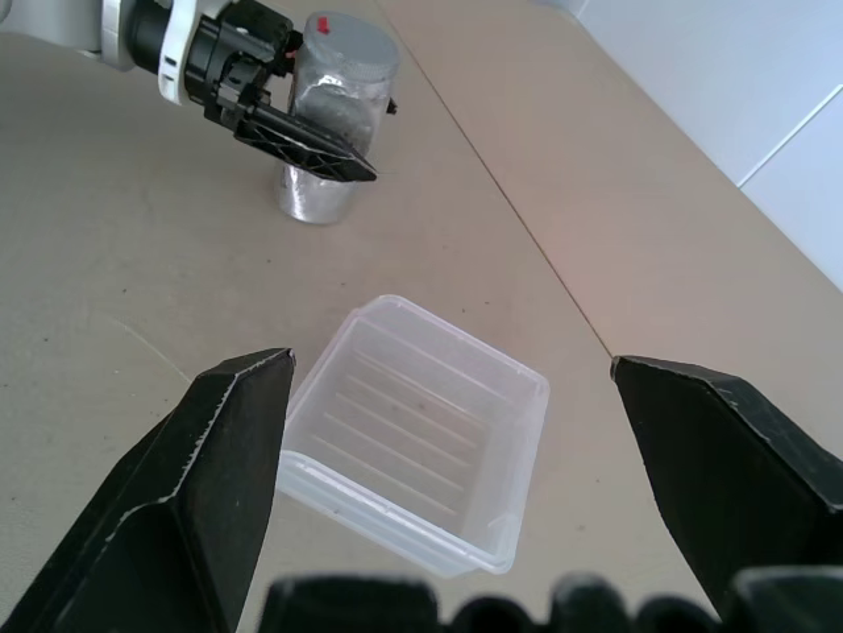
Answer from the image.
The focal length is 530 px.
Is the box at (418,429) more than 2 in wide, edge to edge?
yes
